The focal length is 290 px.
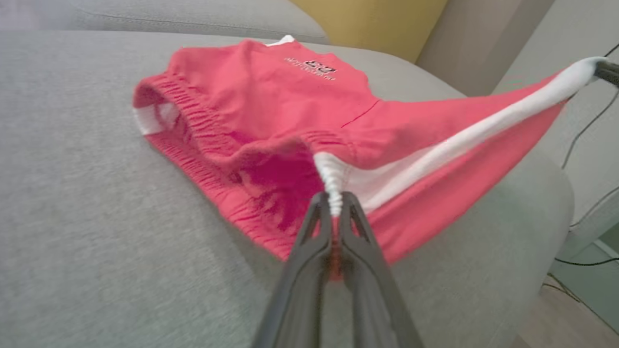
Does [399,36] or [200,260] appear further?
[399,36]

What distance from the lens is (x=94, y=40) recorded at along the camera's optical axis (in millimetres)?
296

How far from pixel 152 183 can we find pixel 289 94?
15.2 cm

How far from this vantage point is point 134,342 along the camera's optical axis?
0.410ft

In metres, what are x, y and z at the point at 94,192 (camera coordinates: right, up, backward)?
(-0.118, -0.010, -0.165)

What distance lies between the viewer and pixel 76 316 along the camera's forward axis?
0.409ft

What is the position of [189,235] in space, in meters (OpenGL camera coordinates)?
(-0.066, -0.034, -0.164)

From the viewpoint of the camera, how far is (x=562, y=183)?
1.361 ft

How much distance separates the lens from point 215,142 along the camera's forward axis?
17.8 cm

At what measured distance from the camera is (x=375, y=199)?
13.0cm

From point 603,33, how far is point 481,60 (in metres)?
0.376

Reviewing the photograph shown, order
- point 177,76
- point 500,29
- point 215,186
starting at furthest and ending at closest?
point 500,29 > point 177,76 > point 215,186

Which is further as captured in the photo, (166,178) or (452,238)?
(452,238)

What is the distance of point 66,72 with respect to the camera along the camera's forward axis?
0.237m

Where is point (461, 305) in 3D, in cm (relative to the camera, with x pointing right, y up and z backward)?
(10.9, -9.5, -19.6)

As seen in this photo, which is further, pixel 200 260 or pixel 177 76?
pixel 177 76

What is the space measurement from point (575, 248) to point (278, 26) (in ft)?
3.329

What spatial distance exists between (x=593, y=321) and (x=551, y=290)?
5.26 inches

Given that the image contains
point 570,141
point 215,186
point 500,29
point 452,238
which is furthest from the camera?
point 570,141

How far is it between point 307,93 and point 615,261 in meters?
0.971

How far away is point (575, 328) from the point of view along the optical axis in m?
0.660

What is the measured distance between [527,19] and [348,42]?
55.0 cm

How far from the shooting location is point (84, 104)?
0.698 ft
